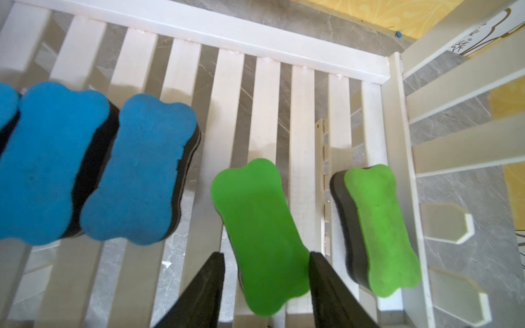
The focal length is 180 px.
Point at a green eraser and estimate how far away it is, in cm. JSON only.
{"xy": [392, 271], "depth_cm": 10.5}
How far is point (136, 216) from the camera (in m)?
0.09
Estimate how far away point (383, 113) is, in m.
0.16
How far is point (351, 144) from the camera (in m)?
0.15
